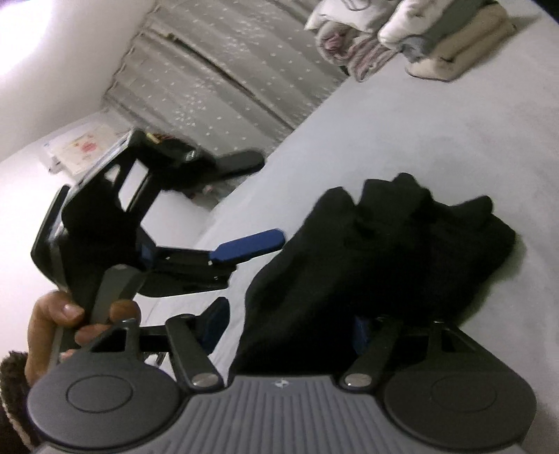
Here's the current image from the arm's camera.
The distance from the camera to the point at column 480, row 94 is 175mm.
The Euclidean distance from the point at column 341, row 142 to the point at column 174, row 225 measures 2477mm.
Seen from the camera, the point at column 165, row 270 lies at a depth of 181mm.
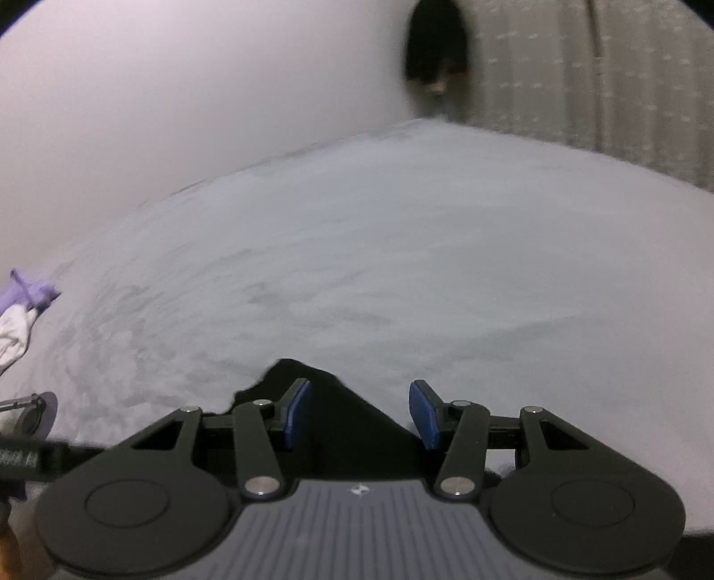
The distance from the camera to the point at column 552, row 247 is 310mm.
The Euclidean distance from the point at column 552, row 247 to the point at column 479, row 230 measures 88mm.
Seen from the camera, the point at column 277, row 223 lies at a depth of 450mm.
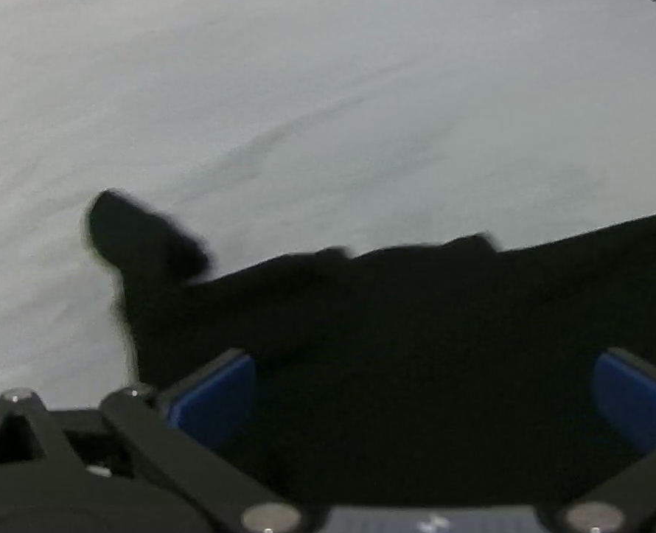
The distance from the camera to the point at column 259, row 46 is 455mm.
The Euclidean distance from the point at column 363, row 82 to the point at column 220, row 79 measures 113mm.
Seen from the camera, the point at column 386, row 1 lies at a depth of 549mm.
